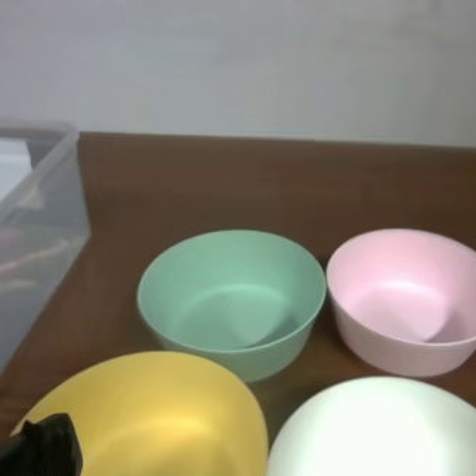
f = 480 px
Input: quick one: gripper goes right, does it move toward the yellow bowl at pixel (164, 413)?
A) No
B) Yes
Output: A)
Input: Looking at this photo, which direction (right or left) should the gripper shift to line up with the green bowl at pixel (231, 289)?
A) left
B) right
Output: A)
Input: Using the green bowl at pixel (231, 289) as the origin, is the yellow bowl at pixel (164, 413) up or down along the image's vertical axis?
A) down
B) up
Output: A)
